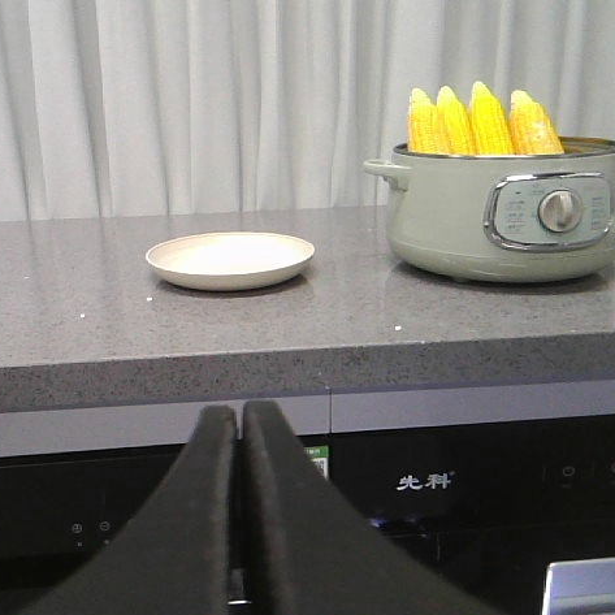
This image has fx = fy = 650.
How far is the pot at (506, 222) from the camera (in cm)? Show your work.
Real size ≈ 12.3 cm
Edges: (504, 156), (509, 281)
Size in the image = √((509 − 504)² + (281 − 156)²) = 125 px
Distance from the camera = focal length × real size ÷ size in the image = 650 × 12.3 ÷ 125 = 64.0 cm
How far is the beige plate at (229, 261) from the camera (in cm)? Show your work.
Real size ≈ 18.7 cm
Edges: (147, 261), (308, 261)
Size in the image = 308 − 147 = 161 px
Distance from the camera = focal length × real size ÷ size in the image = 650 × 18.7 ÷ 161 = 75.5 cm
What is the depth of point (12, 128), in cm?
110.5
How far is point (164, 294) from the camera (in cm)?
69.8
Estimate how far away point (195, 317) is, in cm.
62.2
